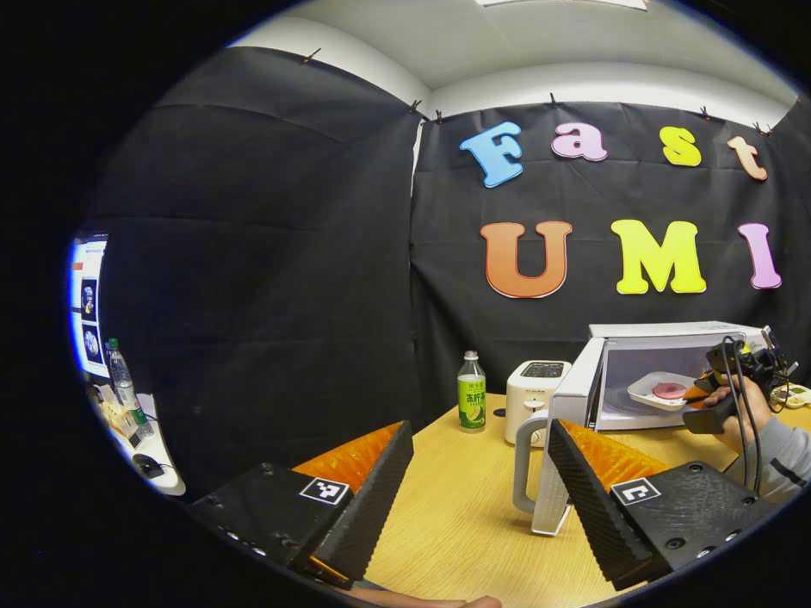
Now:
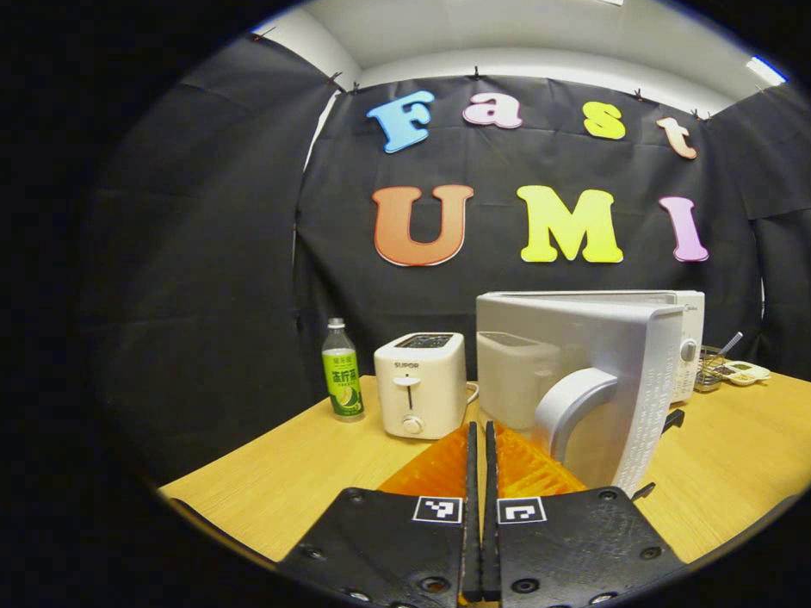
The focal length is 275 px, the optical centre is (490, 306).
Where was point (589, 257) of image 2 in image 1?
[676, 288]
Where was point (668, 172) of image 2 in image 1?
[744, 197]
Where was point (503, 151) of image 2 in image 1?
[593, 184]
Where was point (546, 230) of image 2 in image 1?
[638, 263]
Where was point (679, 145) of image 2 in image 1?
[751, 166]
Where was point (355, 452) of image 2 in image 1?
[482, 457]
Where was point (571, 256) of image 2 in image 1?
[660, 287]
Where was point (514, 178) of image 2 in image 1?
[607, 212]
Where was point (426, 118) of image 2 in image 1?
[518, 151]
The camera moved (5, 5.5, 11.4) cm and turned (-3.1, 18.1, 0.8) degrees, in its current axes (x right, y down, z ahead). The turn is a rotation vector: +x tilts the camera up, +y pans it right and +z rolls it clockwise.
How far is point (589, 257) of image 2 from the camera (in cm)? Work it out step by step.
In image 1: (676, 288)
Lens distortion: too large to triangulate
Depth by eye ≈ 87.4 cm
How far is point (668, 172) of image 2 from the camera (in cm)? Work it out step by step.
In image 1: (744, 197)
Lens distortion: too large to triangulate
Depth by eye ≈ 85.1 cm
